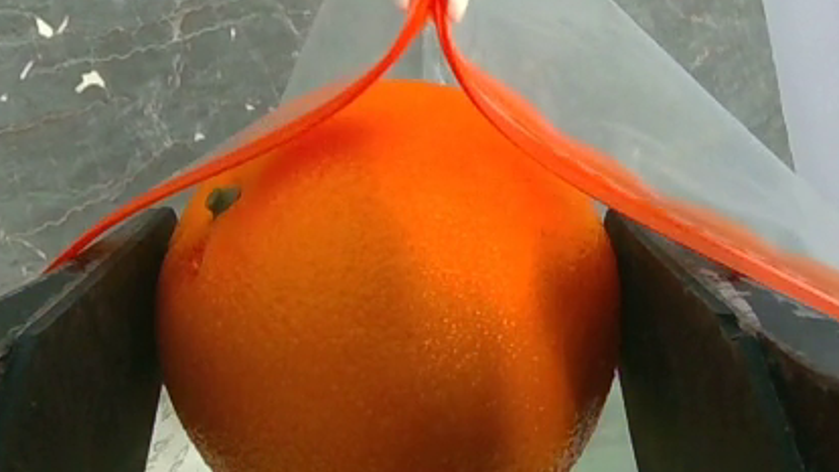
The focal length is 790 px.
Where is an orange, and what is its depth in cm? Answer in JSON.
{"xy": [388, 300], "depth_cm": 11.1}
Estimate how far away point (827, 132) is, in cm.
59.1
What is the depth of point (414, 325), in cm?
11.0
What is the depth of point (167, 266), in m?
0.13
